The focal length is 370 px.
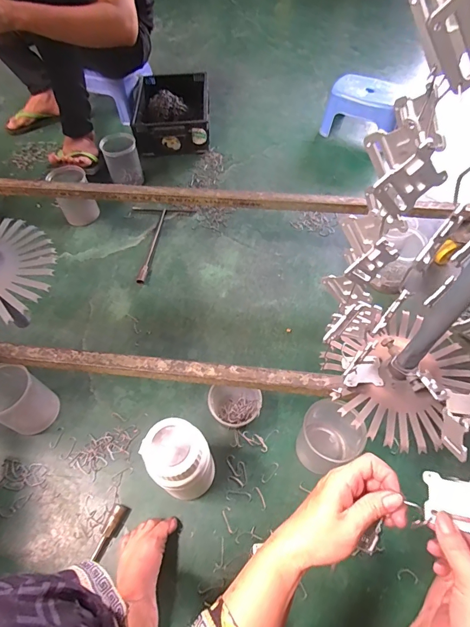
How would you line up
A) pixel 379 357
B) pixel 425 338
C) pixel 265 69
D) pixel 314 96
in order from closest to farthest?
pixel 425 338, pixel 379 357, pixel 314 96, pixel 265 69

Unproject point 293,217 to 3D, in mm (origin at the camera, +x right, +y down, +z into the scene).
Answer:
(174, -285, 1090)

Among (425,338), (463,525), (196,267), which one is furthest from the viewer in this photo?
(196,267)

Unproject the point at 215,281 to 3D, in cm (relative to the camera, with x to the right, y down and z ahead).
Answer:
(-5.0, -8.3, 96.3)

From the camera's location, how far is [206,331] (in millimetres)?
871

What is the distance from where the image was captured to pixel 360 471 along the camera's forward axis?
338mm

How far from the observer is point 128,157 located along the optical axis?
45.24 inches

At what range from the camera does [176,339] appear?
2.833 feet

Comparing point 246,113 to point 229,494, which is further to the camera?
point 246,113

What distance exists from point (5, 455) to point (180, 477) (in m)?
0.422

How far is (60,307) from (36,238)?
0.404 meters

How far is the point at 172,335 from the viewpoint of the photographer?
867 millimetres

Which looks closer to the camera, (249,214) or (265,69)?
(249,214)

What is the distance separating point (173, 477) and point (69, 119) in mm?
1138

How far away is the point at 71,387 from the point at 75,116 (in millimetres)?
878

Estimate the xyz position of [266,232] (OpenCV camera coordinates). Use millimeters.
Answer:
(90, -234, 1062)

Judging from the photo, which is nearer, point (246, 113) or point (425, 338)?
point (425, 338)

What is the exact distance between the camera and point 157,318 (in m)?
0.891

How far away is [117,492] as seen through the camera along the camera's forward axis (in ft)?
2.254

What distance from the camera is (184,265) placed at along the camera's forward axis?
39.13 inches

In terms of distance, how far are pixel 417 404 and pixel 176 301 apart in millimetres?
602

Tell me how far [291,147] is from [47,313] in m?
0.964

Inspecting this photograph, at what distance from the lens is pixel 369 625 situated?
57.6cm
